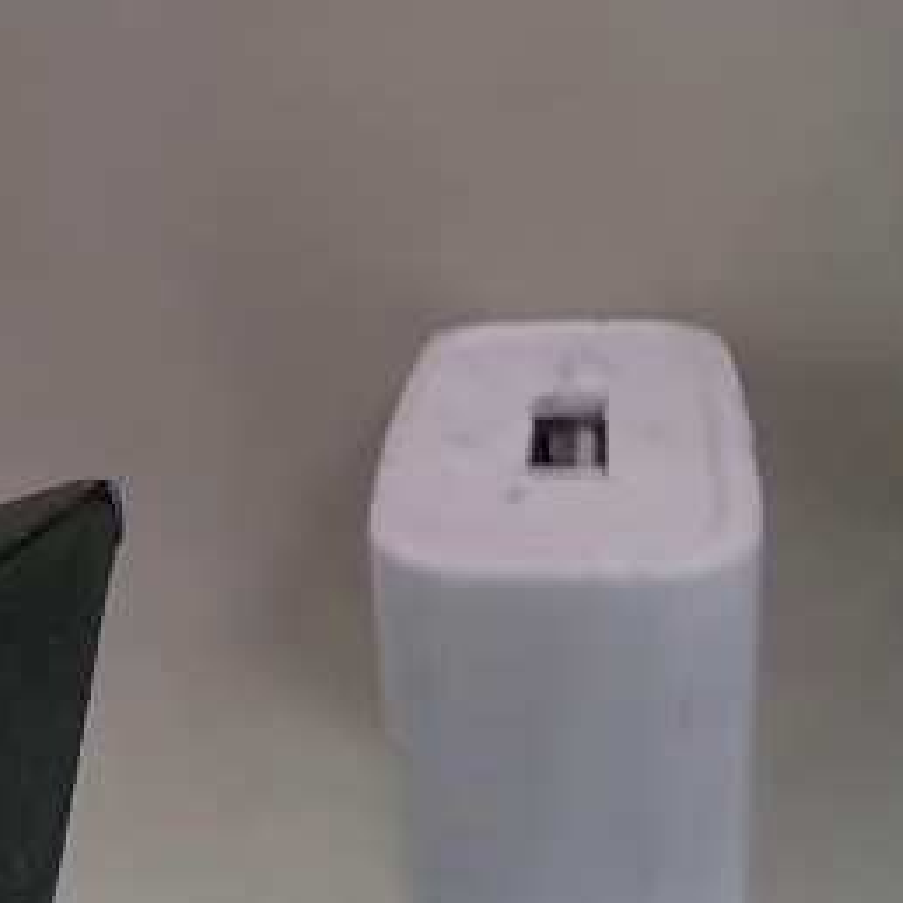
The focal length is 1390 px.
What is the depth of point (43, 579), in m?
0.088
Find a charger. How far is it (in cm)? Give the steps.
Location: (568, 698)
Edge pixels: (390, 735), (750, 735)
Size in pixels = 750 - 390 = 360 px
Actual size ≈ 2.2 cm
Distance from the camera = focal length × actual size / size in pixels = 1390 × 2.2 / 360 = 8.5 cm
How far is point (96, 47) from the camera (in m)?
0.097
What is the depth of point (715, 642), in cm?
7.8
